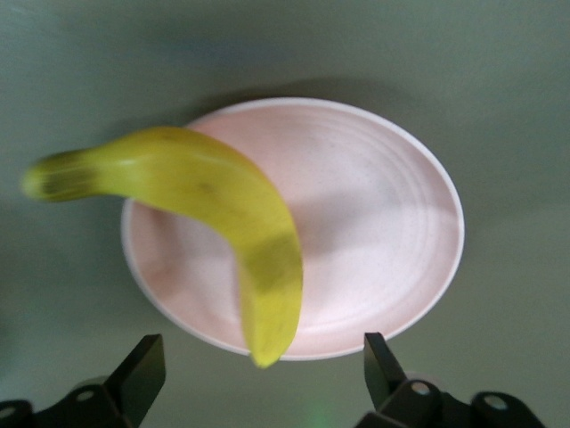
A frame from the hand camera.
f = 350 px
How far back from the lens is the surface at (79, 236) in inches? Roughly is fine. ~9 inches
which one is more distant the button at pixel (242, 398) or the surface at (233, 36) The camera can't see the button from here.
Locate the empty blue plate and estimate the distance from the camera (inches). I don't see the empty blue plate anywhere in the frame.
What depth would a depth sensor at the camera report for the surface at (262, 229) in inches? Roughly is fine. ~7 inches
